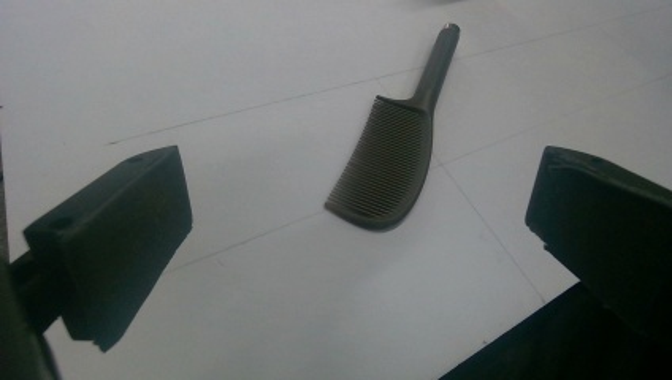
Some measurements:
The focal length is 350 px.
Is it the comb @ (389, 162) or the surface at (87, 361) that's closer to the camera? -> surface at (87, 361)
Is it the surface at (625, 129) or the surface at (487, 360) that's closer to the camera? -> surface at (487, 360)
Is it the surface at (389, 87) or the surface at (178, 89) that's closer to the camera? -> surface at (178, 89)
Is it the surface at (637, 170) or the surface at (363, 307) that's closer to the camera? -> surface at (363, 307)
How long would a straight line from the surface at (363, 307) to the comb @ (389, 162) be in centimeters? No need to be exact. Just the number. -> 10
